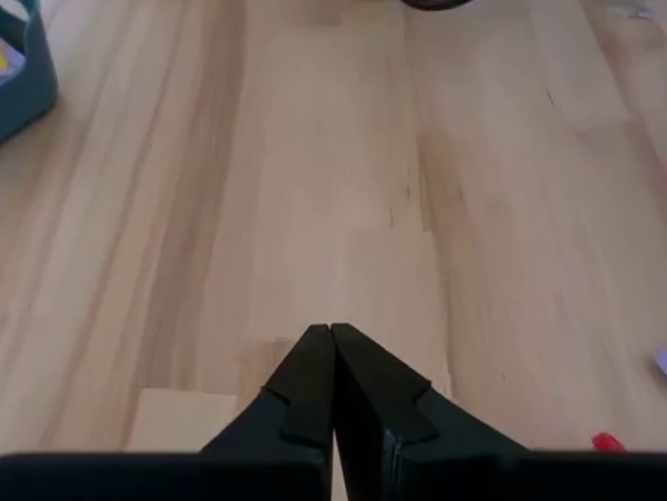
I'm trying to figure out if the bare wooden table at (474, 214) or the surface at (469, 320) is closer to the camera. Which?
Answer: surface at (469, 320)
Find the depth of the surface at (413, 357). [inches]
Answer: 8.8
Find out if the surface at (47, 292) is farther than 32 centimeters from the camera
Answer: No.
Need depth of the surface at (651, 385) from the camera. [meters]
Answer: 0.228
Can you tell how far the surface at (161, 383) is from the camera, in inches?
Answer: 8.0
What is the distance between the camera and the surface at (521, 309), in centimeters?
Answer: 24.3
